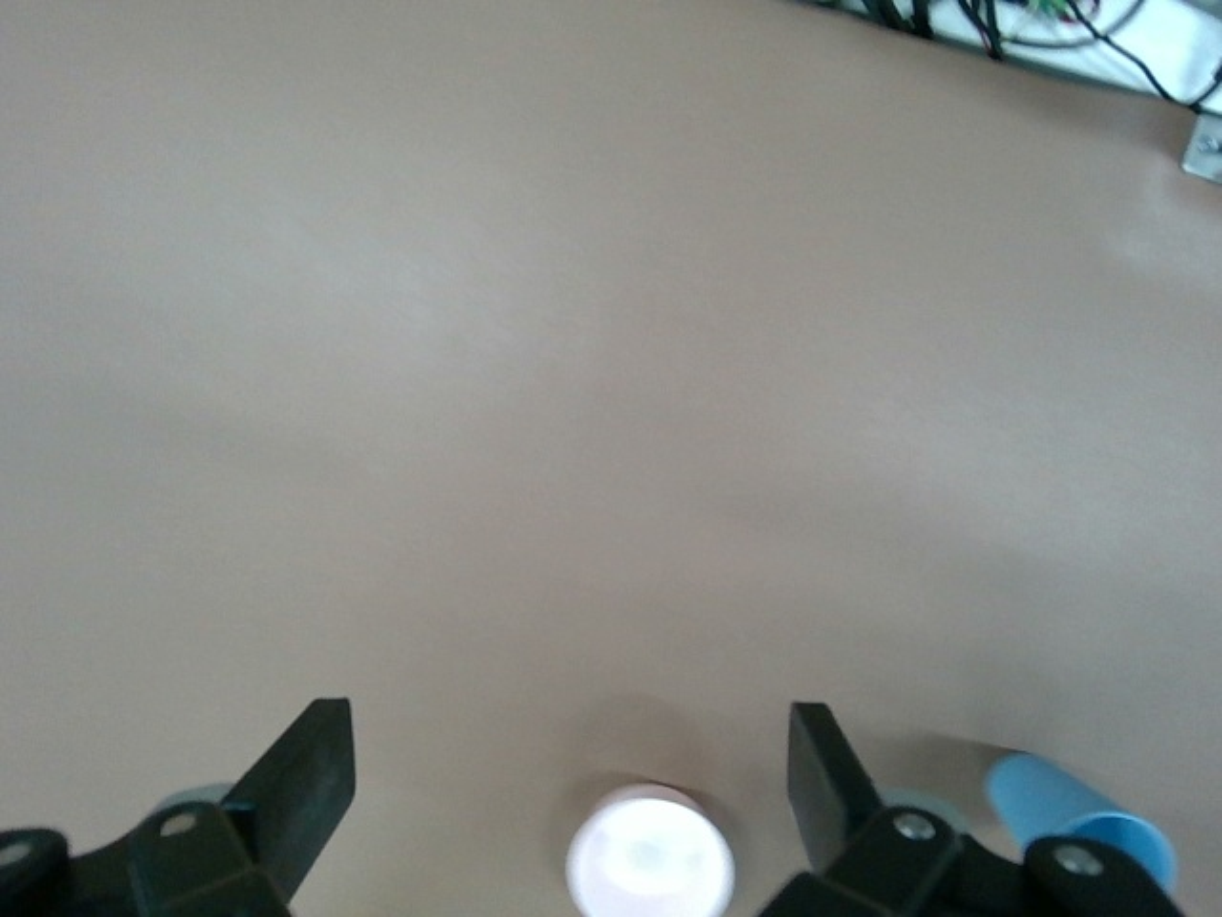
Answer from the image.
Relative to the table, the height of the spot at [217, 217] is 0 millimeters.
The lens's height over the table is 569 millimeters.
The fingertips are 412 millimeters off the table.
